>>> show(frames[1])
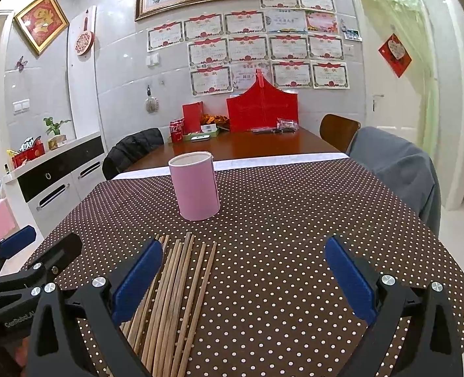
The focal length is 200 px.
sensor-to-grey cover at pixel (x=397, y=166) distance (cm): 41.6
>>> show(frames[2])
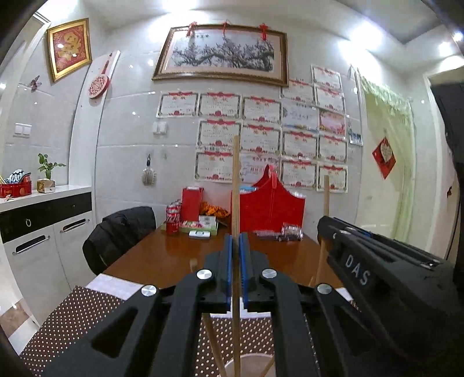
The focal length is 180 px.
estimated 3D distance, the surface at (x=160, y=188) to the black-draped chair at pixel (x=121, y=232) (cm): 50.8
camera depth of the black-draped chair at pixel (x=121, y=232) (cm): 64.3
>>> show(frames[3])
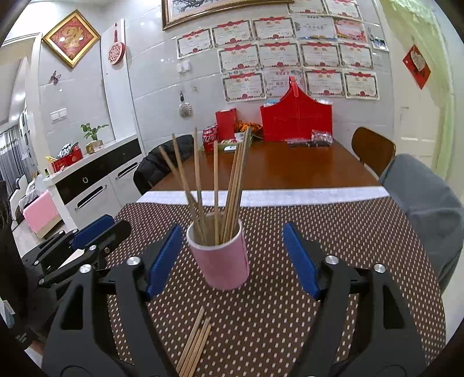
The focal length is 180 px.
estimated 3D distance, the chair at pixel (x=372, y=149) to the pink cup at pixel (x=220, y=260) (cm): 89.4
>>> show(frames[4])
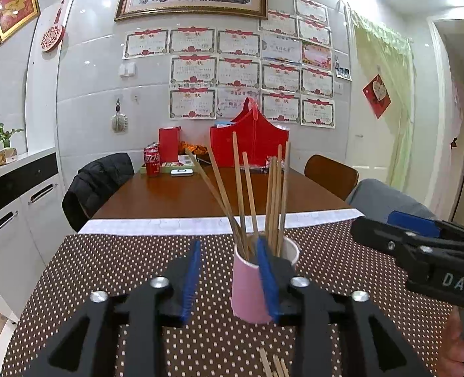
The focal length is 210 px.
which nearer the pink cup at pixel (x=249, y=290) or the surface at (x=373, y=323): surface at (x=373, y=323)
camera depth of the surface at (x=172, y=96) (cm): 107.4
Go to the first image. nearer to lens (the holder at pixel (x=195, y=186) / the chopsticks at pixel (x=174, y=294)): chopsticks
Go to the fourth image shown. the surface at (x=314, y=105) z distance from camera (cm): 122.5
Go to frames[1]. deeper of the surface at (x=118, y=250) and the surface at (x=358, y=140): surface at (x=358, y=140)
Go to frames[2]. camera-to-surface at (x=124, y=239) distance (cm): 64.9
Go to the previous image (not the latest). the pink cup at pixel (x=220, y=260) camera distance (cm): 21.9
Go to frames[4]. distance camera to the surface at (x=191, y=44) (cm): 97.8
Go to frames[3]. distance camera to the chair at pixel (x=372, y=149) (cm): 68.7
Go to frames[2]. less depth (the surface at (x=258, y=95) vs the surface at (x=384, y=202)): surface at (x=258, y=95)
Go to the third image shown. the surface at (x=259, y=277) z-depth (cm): 26.8
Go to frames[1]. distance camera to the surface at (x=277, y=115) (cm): 109.4
